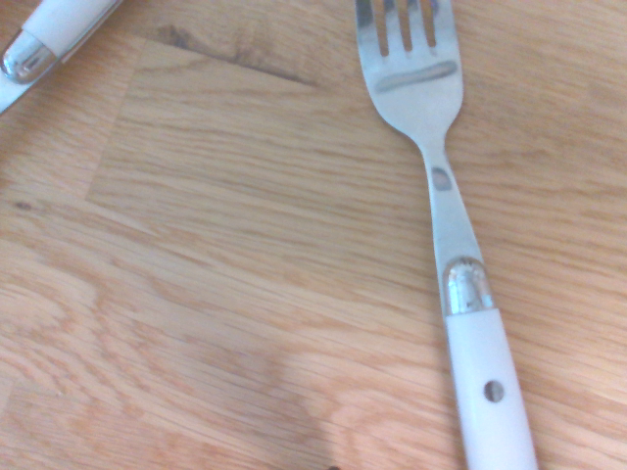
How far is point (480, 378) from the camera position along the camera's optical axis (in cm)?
13.9

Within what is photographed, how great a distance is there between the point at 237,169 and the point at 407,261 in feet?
0.171

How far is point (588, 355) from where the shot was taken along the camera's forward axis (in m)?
0.150

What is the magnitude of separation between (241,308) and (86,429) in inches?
1.97

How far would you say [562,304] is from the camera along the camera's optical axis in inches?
6.00

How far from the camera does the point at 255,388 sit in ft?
0.505

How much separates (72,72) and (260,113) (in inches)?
2.14

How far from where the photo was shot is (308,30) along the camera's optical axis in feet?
0.550

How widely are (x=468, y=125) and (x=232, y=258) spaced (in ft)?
0.238

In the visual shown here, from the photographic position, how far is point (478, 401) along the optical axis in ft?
0.453

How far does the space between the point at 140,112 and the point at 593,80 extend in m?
0.123

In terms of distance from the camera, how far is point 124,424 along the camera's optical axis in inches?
6.09

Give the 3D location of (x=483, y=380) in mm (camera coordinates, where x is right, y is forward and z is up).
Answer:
(39, 138, -35)

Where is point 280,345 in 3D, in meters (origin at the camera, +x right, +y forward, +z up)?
(-0.009, 0.155, -0.030)

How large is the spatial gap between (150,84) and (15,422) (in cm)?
9.7

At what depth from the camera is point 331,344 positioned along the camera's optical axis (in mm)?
155

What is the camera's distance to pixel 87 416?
0.155m

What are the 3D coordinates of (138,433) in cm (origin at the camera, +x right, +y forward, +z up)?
(-4.5, 15.4, -5.3)
